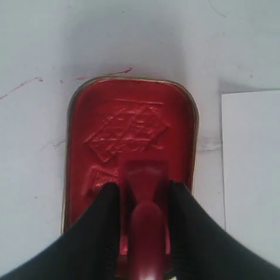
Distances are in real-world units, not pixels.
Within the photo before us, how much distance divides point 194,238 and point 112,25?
164mm

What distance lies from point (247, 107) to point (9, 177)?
17.7cm

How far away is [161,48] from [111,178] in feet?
0.318

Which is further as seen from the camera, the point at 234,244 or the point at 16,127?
the point at 16,127

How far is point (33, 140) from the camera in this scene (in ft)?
0.680

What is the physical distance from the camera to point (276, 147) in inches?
8.08

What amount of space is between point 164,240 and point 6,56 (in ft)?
0.561

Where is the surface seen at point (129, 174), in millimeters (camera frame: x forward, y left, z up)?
(117, 4, -14)

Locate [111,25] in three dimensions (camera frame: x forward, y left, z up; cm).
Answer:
(19.8, 2.0, 8.0)

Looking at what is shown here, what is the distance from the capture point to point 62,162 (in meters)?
0.207

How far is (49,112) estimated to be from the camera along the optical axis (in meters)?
0.205

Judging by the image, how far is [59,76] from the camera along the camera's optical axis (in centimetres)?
20.2

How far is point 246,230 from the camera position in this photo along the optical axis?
8.34 inches

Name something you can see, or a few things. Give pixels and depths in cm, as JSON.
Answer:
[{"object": "small red plastic stamp", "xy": [145, 175], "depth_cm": 11.6}]

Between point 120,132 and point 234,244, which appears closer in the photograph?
point 234,244

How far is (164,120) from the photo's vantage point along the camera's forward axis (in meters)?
0.193

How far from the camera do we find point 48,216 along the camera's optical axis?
211mm
